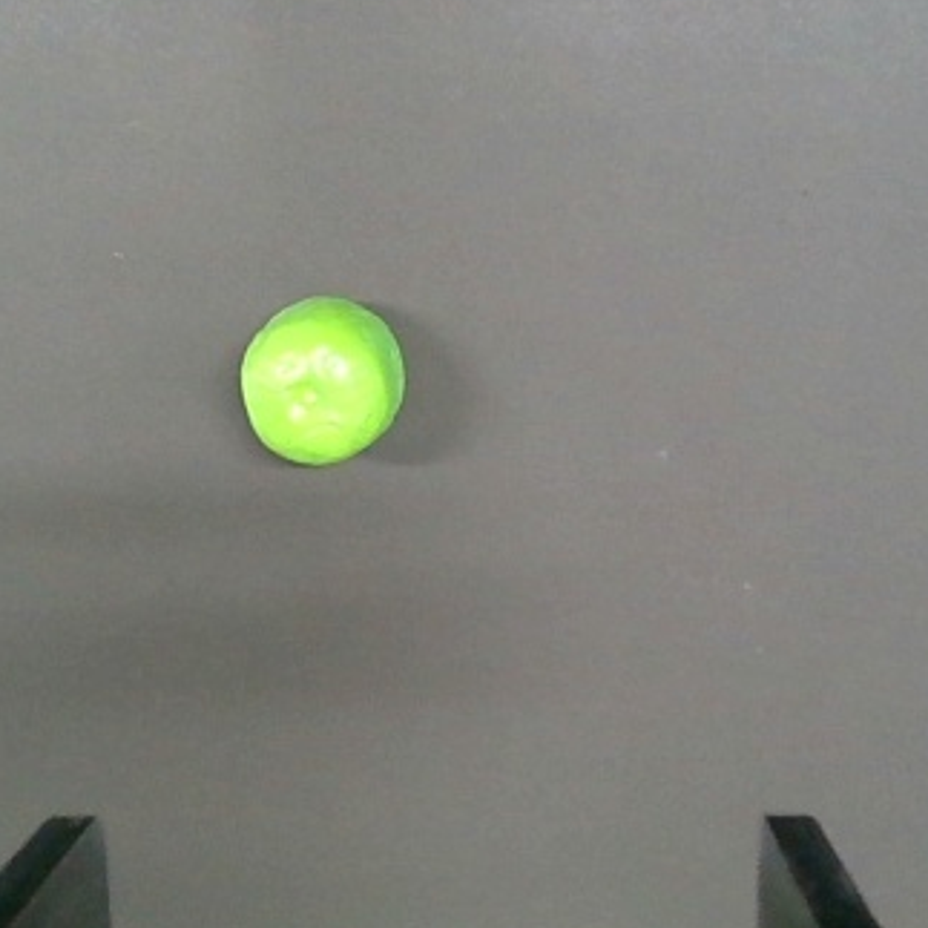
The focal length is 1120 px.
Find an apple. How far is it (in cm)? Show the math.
Pixel: (320, 380)
Edges: (249, 425), (394, 337)
Apparent size = √((394 - 249)² + (425 - 337)²) = 170 px
True size ≈ 7.9 cm
Distance from the camera = focal length × true size / apparent size = 1120 × 7.9 / 170 = 52.0 cm
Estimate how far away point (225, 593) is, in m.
0.597
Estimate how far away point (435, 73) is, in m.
0.528
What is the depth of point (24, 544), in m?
0.591
